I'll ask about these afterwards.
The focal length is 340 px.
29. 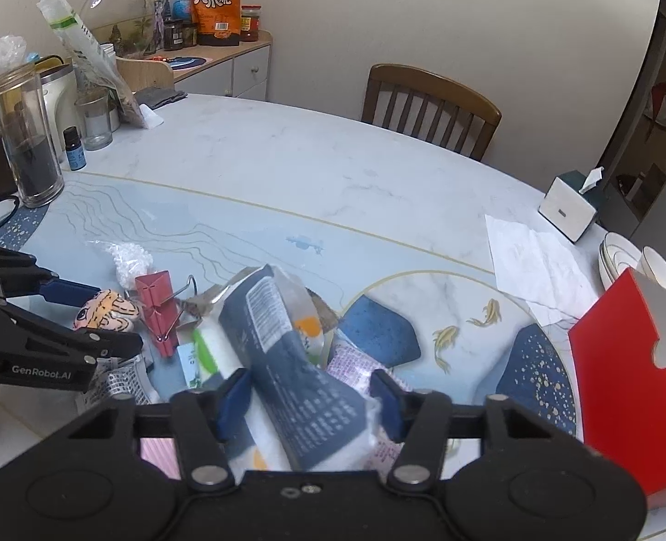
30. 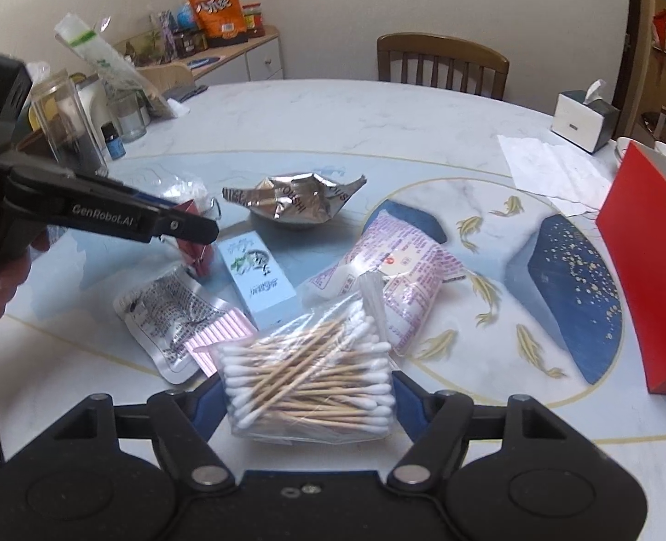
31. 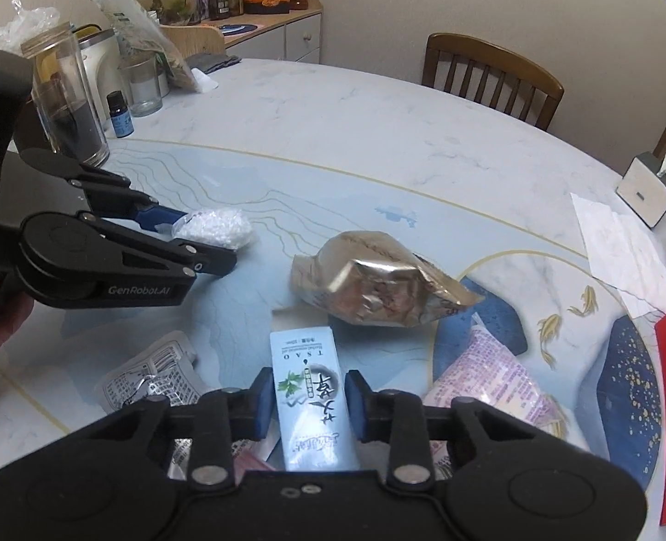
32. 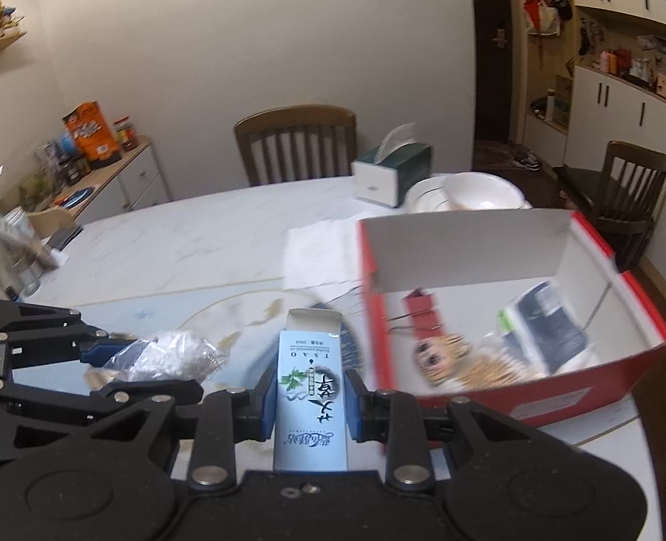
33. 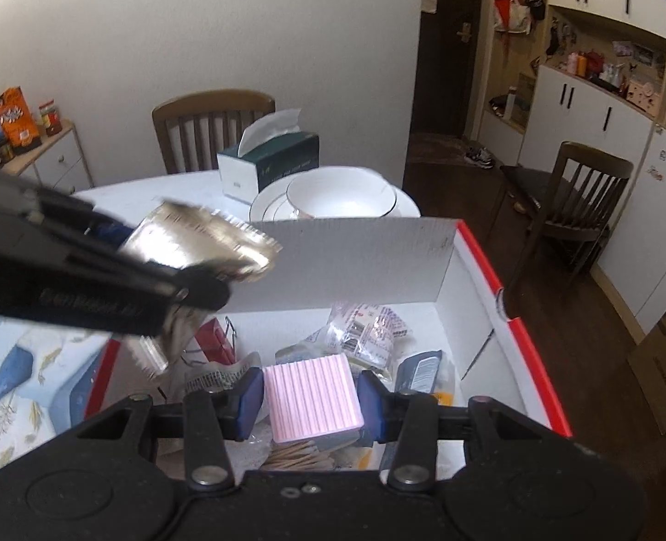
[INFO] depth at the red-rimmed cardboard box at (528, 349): 19.3 cm.
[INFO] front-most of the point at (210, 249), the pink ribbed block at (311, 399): The pink ribbed block at (311, 399).
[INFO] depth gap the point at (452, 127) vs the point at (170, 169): 163.0 cm.
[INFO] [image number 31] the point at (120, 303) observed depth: 12.7 cm.
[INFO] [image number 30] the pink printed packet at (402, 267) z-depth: 20.0 cm.
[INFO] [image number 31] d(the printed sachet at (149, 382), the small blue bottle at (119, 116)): 34.3 cm.
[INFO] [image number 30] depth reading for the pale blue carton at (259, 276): 21.1 cm.
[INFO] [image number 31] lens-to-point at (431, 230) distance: 27.5 cm.
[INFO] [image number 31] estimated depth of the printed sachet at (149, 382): 16.8 cm.
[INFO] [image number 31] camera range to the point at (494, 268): 25.5 cm.
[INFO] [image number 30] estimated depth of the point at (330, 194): 24.1 cm.
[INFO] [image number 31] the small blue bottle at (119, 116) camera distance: 33.1 cm.
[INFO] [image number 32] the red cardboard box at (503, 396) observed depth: 19.9 cm.
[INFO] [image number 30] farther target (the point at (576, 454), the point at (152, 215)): The point at (152, 215).
